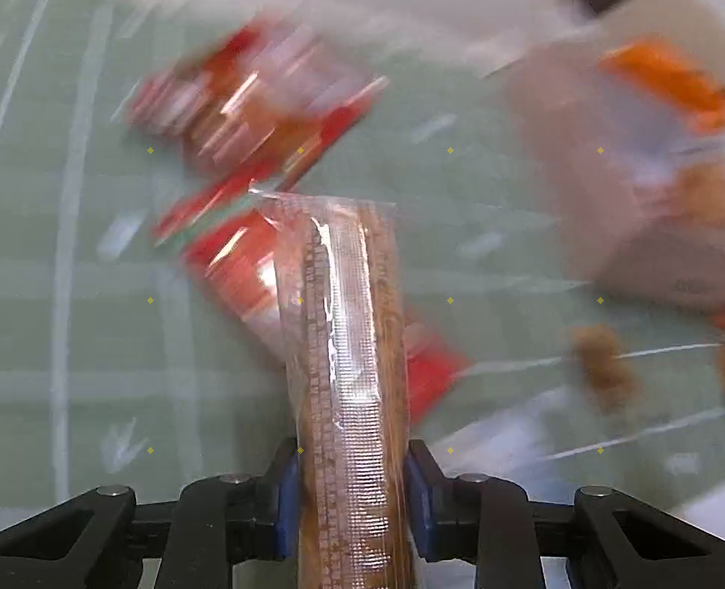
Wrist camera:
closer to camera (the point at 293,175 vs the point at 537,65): The point at 293,175
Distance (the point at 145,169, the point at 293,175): 7.8 centimetres
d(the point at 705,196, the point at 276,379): 38.9 centimetres
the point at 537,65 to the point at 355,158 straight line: 18.4 centimetres
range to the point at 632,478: 25.9 centimetres
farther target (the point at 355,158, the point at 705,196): The point at 705,196
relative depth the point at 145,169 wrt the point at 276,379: 3.6 centimetres
